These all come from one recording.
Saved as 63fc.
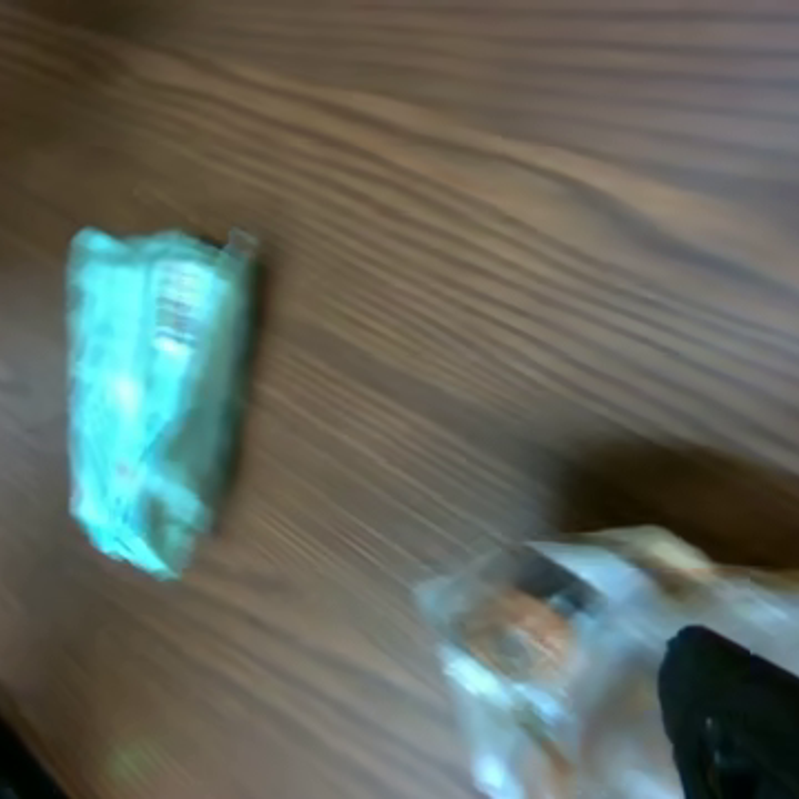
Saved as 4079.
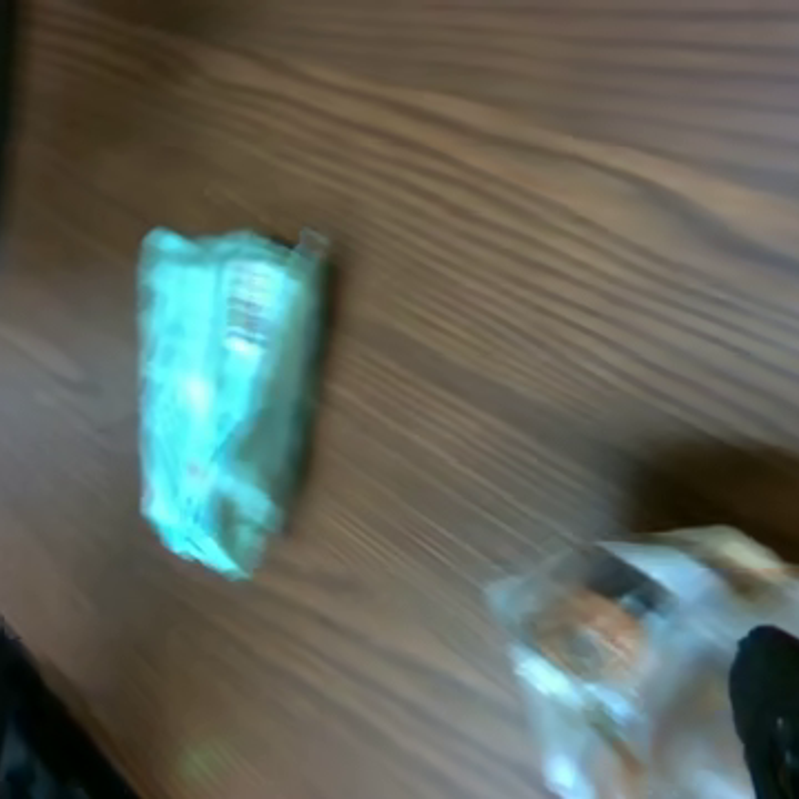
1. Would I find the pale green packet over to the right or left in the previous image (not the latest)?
left
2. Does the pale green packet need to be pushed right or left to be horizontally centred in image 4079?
right
